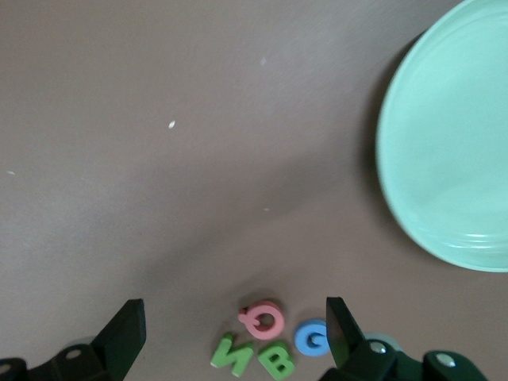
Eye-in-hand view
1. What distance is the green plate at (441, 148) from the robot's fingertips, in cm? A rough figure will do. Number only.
19
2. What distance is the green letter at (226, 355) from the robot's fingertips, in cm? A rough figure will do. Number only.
13
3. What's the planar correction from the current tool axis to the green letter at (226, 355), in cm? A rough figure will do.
left: 1 and down: 9
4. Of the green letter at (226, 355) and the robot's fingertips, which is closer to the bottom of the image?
the green letter at (226, 355)
